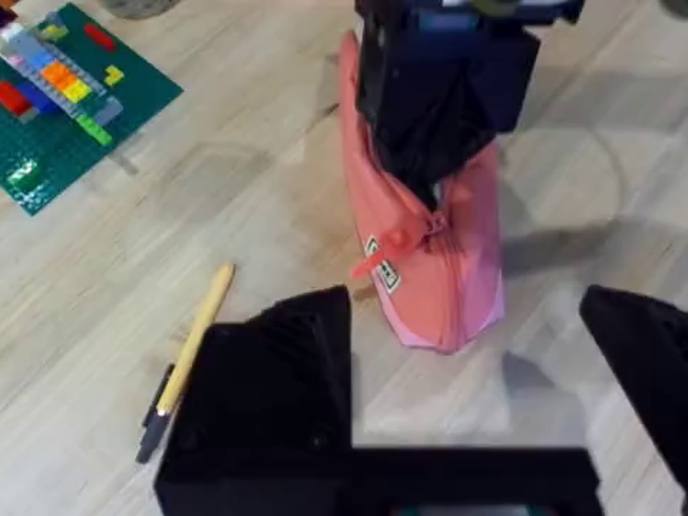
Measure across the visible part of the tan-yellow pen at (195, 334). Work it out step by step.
Actual size ≈ 14.2 cm
Endpoints: (138, 462), (227, 264)
Size in the image = √((227 − 138)² + (462 − 264)²) = 217 px
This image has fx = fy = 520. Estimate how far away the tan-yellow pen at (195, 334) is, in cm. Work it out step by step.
Depth = focal length × actual size ÷ size in the image = 520 × 14.2 ÷ 217 = 34.0 cm
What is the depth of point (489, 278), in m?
0.330
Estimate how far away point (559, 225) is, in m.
0.394
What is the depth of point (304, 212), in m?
0.404
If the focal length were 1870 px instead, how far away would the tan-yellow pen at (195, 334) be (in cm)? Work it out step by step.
Depth = focal length × actual size ÷ size in the image = 1870 × 14.2 ÷ 217 = 122.4 cm
